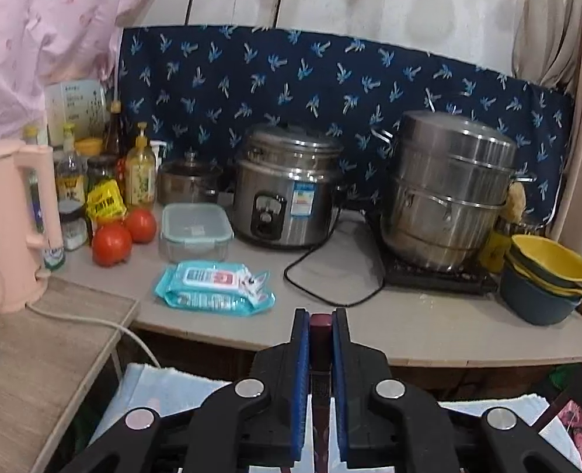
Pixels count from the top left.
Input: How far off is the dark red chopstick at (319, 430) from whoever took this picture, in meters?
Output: Somewhere near 0.111 m.
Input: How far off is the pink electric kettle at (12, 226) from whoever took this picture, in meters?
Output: Somewhere near 0.407 m.
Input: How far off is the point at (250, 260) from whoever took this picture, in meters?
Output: Somewhere near 0.766 m.
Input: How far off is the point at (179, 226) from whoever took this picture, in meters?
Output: Somewhere near 0.711 m.
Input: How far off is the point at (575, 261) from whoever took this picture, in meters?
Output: Somewhere near 0.674 m.
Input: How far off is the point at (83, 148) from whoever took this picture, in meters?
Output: Somewhere near 0.812 m.
